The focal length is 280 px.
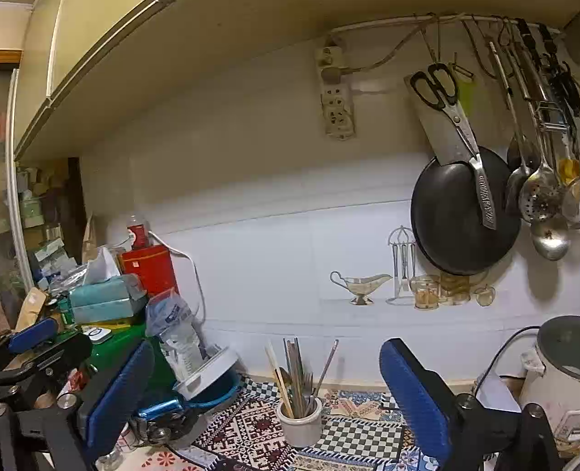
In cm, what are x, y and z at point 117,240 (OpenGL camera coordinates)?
(-60.1, -0.6, -85.8)

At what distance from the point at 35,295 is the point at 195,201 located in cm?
57.4

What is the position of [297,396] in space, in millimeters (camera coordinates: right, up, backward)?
(21, -339, -528)

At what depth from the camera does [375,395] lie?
23.04 inches

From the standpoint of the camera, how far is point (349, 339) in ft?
2.02

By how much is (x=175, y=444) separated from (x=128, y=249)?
59.9 centimetres

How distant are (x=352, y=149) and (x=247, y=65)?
32.6 cm

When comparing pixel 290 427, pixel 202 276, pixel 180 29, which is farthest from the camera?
pixel 202 276

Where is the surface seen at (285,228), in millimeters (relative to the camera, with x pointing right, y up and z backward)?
(-10, 16, -627)

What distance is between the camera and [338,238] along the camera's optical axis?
0.59 metres

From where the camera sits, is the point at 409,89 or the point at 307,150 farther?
the point at 307,150

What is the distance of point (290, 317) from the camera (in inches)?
26.09

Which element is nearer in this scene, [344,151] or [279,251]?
[344,151]

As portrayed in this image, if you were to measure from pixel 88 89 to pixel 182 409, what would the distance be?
0.79 metres

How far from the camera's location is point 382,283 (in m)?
0.57

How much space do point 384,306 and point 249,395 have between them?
1.435ft

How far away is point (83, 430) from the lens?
0.166ft

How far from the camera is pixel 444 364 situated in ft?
1.76

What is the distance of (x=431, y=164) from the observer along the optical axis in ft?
1.44

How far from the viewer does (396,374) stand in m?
0.10

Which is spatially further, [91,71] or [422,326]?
[422,326]

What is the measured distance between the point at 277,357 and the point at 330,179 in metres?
0.47

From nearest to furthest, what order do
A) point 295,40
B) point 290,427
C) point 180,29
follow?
point 180,29 → point 290,427 → point 295,40
